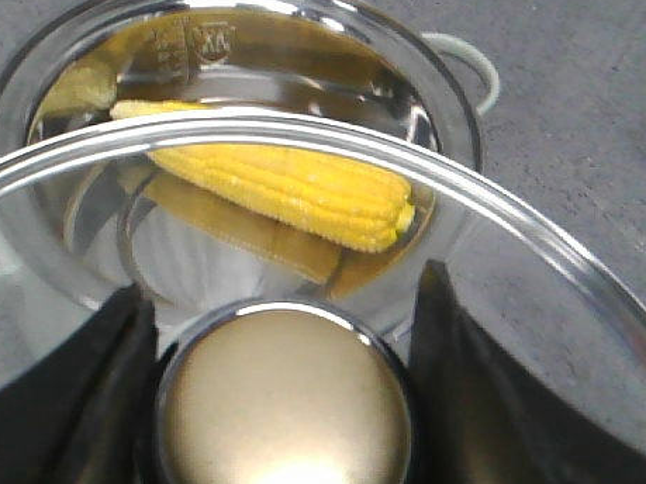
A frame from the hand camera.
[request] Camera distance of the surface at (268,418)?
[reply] About 98 mm from the camera.
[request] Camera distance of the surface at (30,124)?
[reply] About 327 mm from the camera.
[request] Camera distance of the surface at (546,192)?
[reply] About 505 mm from the camera.
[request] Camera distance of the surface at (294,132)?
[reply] About 188 mm from the camera.
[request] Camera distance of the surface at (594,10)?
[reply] About 654 mm from the camera.
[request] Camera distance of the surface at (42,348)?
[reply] About 388 mm from the camera.
